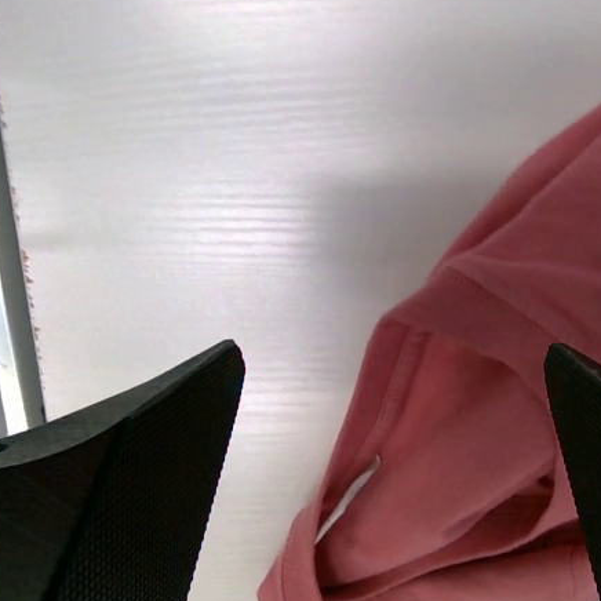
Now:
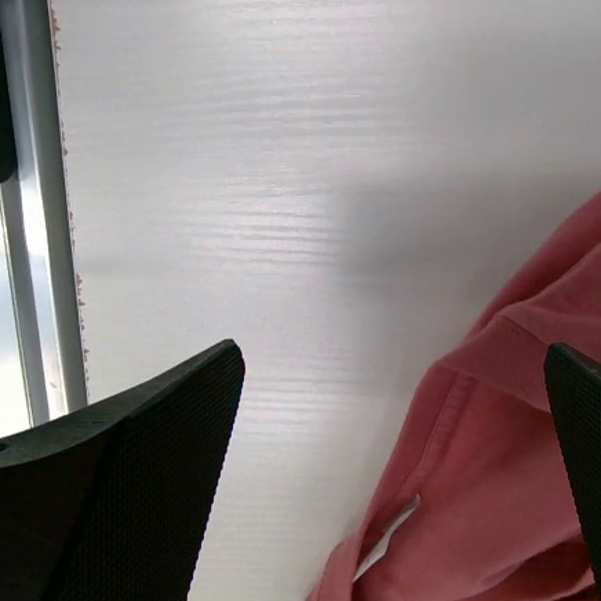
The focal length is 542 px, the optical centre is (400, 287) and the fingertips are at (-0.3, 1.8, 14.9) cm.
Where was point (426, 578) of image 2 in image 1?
[388, 537]
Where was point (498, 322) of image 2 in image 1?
[443, 273]
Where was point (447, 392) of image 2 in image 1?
[400, 347]
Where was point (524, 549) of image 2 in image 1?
[482, 500]
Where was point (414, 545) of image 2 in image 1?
[374, 505]
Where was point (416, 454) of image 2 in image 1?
[373, 414]
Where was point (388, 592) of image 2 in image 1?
[351, 553]
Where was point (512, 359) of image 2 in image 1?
[459, 308]
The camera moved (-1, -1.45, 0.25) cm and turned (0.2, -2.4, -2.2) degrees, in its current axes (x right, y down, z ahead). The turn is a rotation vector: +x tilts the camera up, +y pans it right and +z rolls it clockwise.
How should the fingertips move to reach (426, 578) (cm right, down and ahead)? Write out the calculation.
In image 1: (388, 537)
Lens distortion: small
Without the rotation = (388, 537) rotated by (-0.2, 2.4, 2.2) degrees = (401, 539)
Disparity in y = 539 - 578 = -39 px
Pixels from centre = 539 - 287 = 252 px
Depth = (focal length * move down - pixels from centre * move ahead) / disparity = (542 * (-1.45) - 252 * 0.25) / (-39) = (-785.9 - 63) / (-39) = -848.9 / (-39) = 21.8 cm
Right of the camera = (x - centre x) * depth / focal length = (426 - 400) * 21.8 / 542 = 1.0 cm
Down from the camera = (y - centre y) * depth / focal length = (578 - 287) * 21.8 / 542 = 11.7 cm
Offset = (right, down, depth) - fingertips = (1.0, 11.7, 21.8) - (-0.3, 1.8, 14.9) = (1.3, 9.9, 6.9) cm
If I closed now, would that point be between the fingertips? no
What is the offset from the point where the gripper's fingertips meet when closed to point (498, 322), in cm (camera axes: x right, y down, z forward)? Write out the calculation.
In image 1: (443, 273)
Lens distortion: small
Without the rotation = (443, 273) rotated by (-0.2, 2.4, 2.2) degrees = (466, 277)
Disparity in y = 277 - 322 = -45 px
Pixels from centre = 277 - 287 = -10 px
Depth = (focal length * move down - pixels from centre * move ahead) / disparity = (542 * (-1.45) - (-10) * 0.25) / (-45) = (-785.9 - (-2.5)) / (-45) = -783.4 / (-45) = 17.4 cm
Right of the camera = (x - centre x) * depth / focal length = (498 - 400) * 17.4 / 542 = 3.1 cm
Down from the camera = (y - centre y) * depth / focal length = (322 - 287) * 17.4 / 542 = 1.1 cm
Offset = (right, down, depth) - fingertips = (3.1, 1.1, 17.4) - (-0.3, 1.8, 14.9) = (3.4, -0.7, 2.5) cm
If I closed now, would that point be between the fingertips? no
